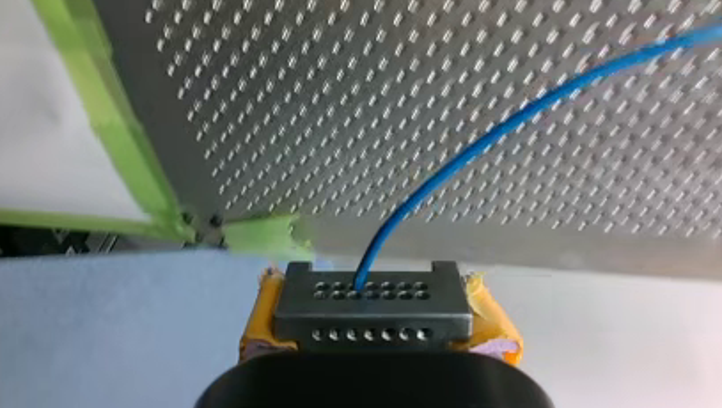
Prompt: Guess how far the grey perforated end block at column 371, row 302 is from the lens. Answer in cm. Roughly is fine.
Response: Around 11 centimetres

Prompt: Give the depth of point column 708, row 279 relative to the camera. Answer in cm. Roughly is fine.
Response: Around 46 centimetres

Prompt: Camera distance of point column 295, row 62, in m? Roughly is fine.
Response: Around 0.36 metres

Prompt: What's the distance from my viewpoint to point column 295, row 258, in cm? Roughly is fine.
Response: Around 51 centimetres

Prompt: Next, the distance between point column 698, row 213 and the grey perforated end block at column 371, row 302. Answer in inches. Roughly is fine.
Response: Around 15 inches

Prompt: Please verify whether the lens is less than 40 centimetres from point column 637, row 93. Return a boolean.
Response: True

